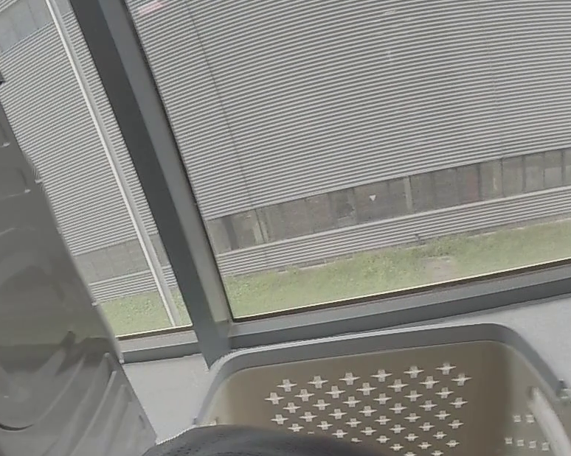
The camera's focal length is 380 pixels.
Q: What is the distance between the camera and pixel column 271, row 82, in centimetres? Round it.
A: 92 cm.
Q: Is pixel column 102, row 39 less than 120 cm away from where the picture was taken?
A: Yes.
Q: I'd like the distance from the camera to pixel column 284, row 418. I need it in centimetres. Round it.
A: 49 cm.
Q: Is pixel column 465, row 62 more than 200 cm from where the picture was taken?
A: No.
